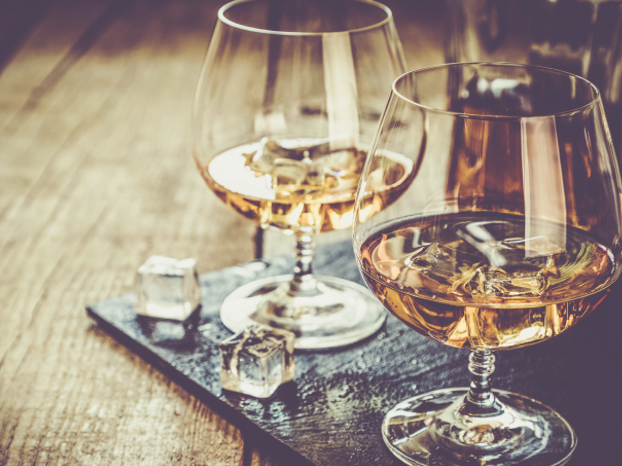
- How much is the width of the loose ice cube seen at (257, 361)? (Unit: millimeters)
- 25 millimeters
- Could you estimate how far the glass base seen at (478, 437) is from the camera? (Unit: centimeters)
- 44.9 centimeters
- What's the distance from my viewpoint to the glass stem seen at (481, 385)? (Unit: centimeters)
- 45.4 centimeters
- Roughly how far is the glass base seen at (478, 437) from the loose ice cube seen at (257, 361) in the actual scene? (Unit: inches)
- 3.2 inches
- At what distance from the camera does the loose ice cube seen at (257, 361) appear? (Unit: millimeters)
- 474 millimeters
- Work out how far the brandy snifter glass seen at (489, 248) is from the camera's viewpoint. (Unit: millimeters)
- 451 millimeters
